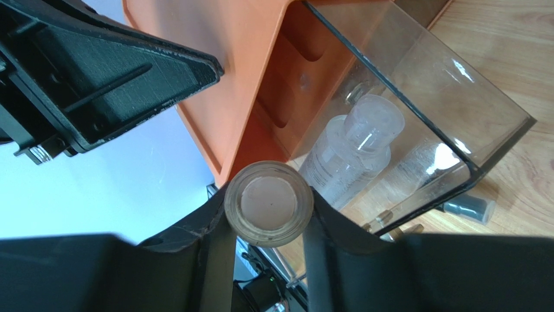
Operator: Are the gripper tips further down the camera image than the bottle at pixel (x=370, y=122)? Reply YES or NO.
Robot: YES
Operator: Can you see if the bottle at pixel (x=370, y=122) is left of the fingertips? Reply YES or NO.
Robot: NO
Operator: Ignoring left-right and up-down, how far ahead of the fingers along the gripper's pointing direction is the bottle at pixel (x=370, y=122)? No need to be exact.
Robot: Approximately 3 centimetres
